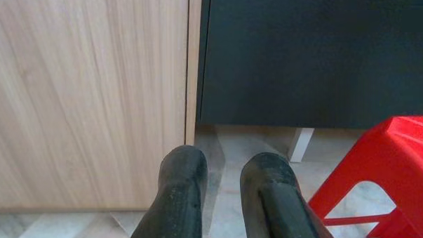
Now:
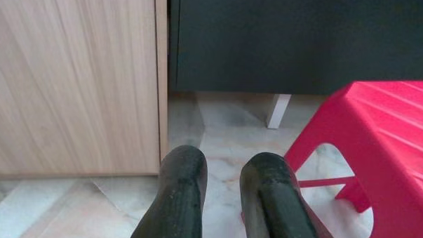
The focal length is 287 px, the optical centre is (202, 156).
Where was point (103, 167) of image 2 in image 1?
[125, 202]
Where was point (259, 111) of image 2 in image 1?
[280, 145]
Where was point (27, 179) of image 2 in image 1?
[47, 213]
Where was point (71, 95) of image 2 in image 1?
[99, 130]
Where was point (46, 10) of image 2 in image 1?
[82, 49]
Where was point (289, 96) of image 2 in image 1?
[312, 130]
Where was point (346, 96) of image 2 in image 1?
[386, 132]
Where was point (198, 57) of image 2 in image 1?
[222, 92]
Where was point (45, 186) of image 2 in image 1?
[65, 220]
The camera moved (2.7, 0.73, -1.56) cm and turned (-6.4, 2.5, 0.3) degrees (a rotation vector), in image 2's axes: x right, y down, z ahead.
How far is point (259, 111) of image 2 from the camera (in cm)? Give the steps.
Match in image 1: (280, 145)
Lens distortion: small
Without the rotation = (280, 145) rotated by (6.4, -2.5, -0.3) degrees = (267, 113)
Shift in x = 267 - 259 = 8 px, too small to triangulate
Estimated depth ~ 107.7 cm
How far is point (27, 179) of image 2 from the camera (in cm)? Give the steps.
Match in image 1: (47, 213)
Lens distortion: small
Without the rotation = (47, 213) rotated by (6.4, -2.5, -0.3) degrees = (33, 182)
Shift in x = 33 - 27 = 6 px, too small to triangulate
Estimated depth ~ 78.0 cm
